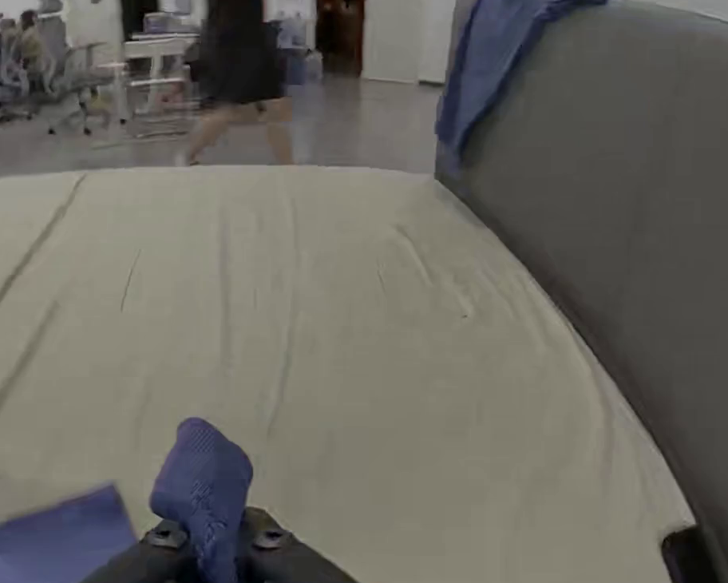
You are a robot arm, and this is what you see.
Find the distance between point x=366, y=180 and the camera. Reply in plain English.
Answer:
Estimated at 1.13 m.
Find the distance between point x=176, y=129 and the camera. Reply in plain English.
Answer:
Estimated at 3.28 m.
Find the distance between point x=137, y=156 and the camera. Reply in plain English.
Answer:
Estimated at 2.67 m.
Find the distance between point x=527, y=191 and the camera. Reply in plain English.
Answer:
Estimated at 0.82 m.
Find the distance between point x=41, y=239 and the camera. Reply in plain English.
Answer:
Estimated at 0.68 m.
Find the distance between point x=46, y=52 and the camera. Reply in plain English.
Answer:
Estimated at 2.70 m.
Is the separation between point x=96, y=65 and the camera under 2 m? Yes or no?
Answer:
no
Determine the distance from point x=176, y=129 to point x=41, y=239. Reply in plain English.
Answer:
Close to 2.98 m.
